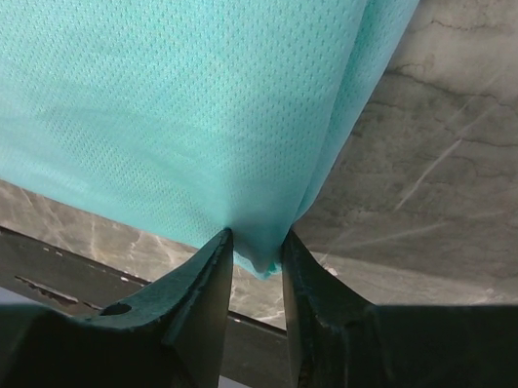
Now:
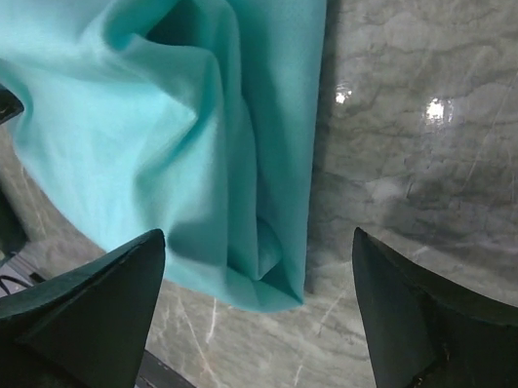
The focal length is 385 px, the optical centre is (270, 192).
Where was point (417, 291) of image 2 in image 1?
on the gripper
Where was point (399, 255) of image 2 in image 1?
on the gripper
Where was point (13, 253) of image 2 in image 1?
out of view
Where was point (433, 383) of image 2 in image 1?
on the gripper
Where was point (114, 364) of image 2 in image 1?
on the gripper
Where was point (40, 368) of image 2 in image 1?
on the gripper
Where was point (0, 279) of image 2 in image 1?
out of view
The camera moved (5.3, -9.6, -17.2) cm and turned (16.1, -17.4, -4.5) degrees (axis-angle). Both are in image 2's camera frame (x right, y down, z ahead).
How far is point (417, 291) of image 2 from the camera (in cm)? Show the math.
Same point in image 1: it moves with the camera, so can't triangulate
Estimated depth: about 8.6 cm
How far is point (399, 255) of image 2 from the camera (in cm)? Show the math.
Same point in image 1: it moves with the camera, so can't triangulate
Estimated depth: about 11.3 cm
